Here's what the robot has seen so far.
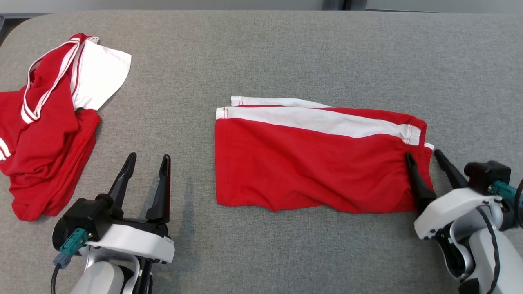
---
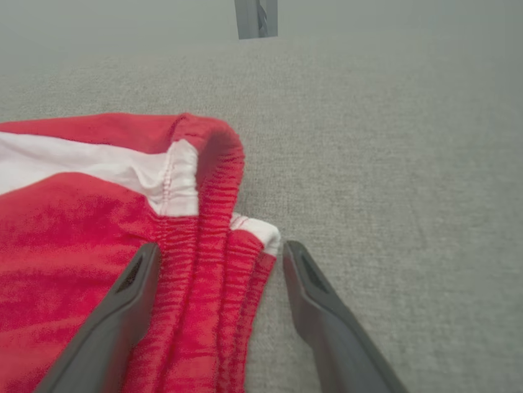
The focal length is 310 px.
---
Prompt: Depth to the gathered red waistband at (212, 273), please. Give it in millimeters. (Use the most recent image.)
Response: 98mm

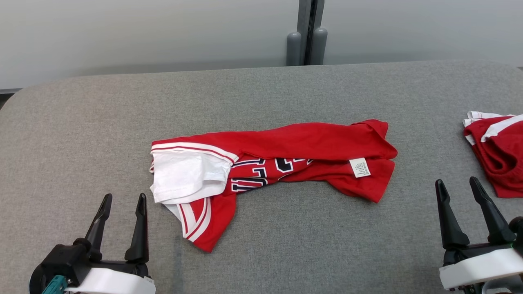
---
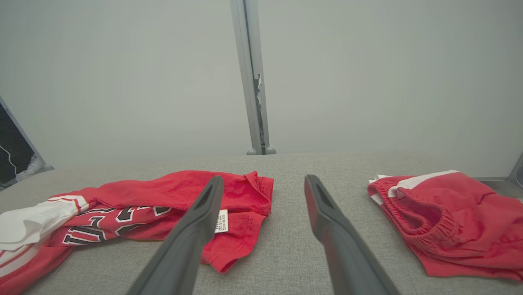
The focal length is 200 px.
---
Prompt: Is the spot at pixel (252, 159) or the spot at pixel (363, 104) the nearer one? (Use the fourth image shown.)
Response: The spot at pixel (252, 159)

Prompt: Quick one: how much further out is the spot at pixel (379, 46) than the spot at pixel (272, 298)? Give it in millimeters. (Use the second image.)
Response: 128mm

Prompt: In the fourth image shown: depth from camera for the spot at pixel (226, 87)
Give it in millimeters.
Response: 669mm

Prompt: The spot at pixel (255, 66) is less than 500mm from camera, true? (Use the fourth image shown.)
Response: No

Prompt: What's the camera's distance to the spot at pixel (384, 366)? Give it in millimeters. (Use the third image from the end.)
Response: 64mm

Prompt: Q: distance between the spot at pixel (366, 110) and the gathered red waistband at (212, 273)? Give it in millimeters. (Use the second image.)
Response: 121mm

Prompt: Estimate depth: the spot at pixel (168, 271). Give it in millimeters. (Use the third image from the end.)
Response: 96mm

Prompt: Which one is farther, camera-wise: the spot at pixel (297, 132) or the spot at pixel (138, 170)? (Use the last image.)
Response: The spot at pixel (297, 132)

